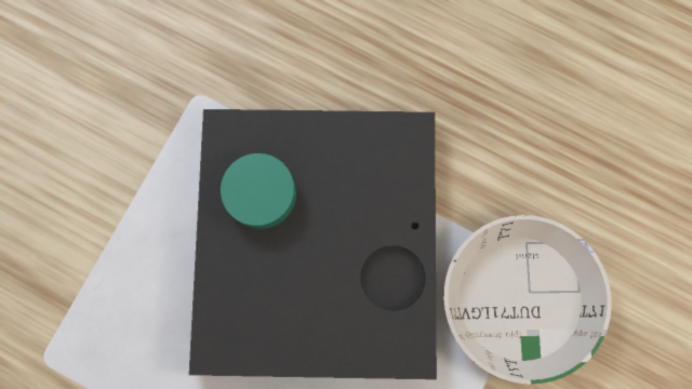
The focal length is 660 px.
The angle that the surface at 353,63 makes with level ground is 0 deg.
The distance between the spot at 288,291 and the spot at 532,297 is 161 mm.
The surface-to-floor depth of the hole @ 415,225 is 6 mm.
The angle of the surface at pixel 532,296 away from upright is 90 deg.
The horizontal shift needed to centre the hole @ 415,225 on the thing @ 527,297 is 84 mm.
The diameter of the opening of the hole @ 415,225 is 5 mm.
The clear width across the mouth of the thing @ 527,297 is 101 mm.
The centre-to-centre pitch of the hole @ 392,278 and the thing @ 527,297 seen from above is 86 mm.
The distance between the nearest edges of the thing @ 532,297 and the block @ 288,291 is 5 mm.
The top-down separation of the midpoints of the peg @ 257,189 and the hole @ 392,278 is 101 mm.
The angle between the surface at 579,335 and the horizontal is 59 deg.
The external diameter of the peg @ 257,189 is 46 mm.
